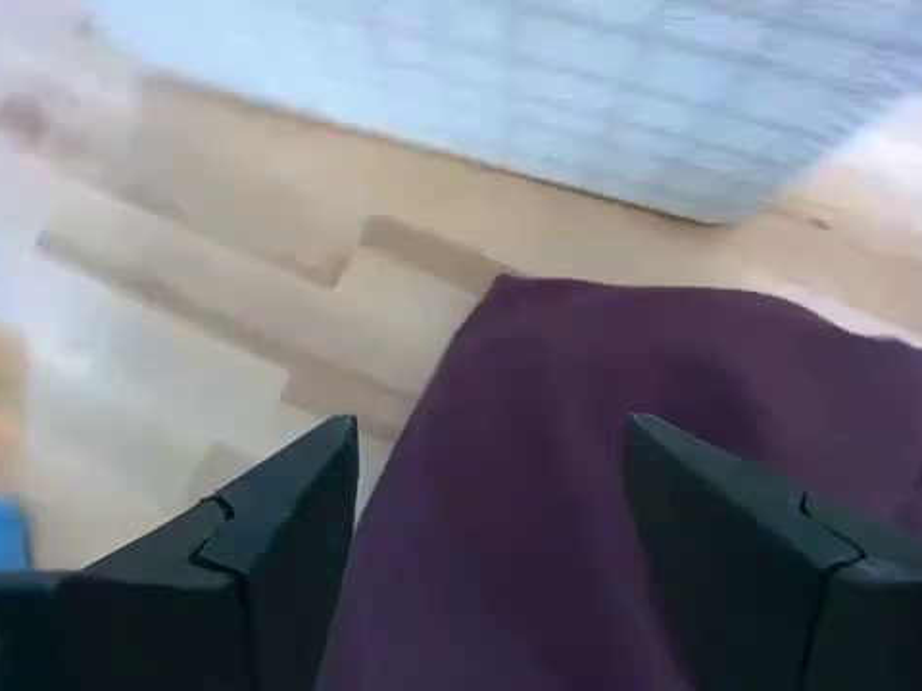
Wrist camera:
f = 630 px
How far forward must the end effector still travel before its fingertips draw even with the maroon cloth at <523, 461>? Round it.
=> 3 inches
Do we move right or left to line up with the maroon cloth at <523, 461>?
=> right
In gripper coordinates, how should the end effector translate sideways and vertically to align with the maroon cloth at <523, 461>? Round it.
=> right by 1 inch and down by 2 inches
